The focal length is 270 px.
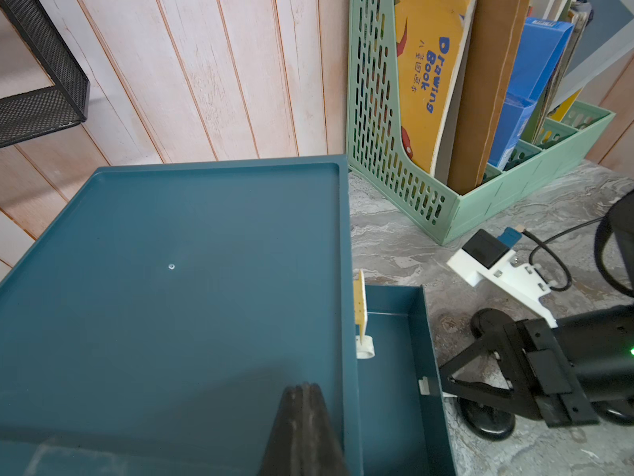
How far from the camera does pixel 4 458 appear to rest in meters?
0.090

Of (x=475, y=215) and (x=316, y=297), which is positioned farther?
(x=475, y=215)

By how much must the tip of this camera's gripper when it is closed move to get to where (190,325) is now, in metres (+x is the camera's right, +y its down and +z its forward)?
(-0.054, -0.013, 0.027)

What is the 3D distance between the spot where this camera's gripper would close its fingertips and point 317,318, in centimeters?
3.2

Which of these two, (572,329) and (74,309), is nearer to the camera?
(74,309)

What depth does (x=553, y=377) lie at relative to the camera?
19.1 cm

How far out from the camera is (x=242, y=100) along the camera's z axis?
1.317ft

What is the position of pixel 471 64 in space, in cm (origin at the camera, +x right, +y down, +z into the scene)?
(15.4, -16.3, 28.1)

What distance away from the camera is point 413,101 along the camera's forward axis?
0.350 meters

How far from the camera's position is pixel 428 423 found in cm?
25.8

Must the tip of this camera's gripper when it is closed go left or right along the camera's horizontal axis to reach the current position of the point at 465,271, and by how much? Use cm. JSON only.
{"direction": "right", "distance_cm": 14.5}

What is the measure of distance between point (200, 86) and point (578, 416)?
485 millimetres

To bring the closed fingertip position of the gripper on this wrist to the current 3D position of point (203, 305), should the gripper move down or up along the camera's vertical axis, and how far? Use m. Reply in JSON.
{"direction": "up", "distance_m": 0.021}

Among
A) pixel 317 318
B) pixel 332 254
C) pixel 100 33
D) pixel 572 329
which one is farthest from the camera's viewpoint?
pixel 100 33

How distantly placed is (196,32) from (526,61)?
39.3 cm

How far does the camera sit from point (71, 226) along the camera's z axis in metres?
0.167

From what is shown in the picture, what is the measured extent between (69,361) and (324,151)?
1.598 feet

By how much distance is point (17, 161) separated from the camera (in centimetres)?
30.2

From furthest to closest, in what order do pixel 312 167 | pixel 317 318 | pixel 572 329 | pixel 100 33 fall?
pixel 100 33, pixel 572 329, pixel 312 167, pixel 317 318

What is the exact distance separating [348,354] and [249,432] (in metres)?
0.045

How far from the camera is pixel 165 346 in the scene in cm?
11.6

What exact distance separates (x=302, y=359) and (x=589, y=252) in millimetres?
476

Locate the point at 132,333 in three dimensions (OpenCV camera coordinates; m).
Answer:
(-0.088, 0.042, 0.121)

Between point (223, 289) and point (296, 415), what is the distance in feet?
0.248

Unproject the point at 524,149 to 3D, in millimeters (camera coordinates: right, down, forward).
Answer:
(302, -121, 412)

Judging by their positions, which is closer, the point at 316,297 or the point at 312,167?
the point at 316,297

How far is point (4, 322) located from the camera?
5.01 inches
